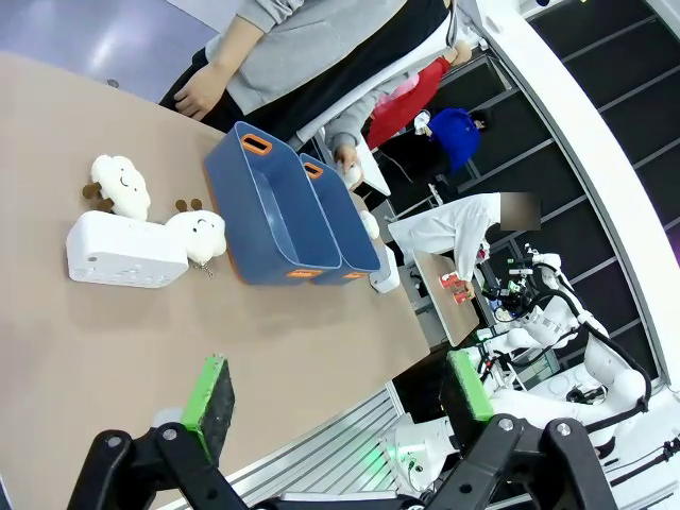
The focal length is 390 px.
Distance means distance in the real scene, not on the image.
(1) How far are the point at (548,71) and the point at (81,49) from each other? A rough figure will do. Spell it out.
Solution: Four hundred seventy-two centimetres.
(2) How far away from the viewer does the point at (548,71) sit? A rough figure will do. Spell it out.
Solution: Three hundred eighty-three centimetres.
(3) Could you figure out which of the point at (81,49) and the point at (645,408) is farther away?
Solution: The point at (81,49).
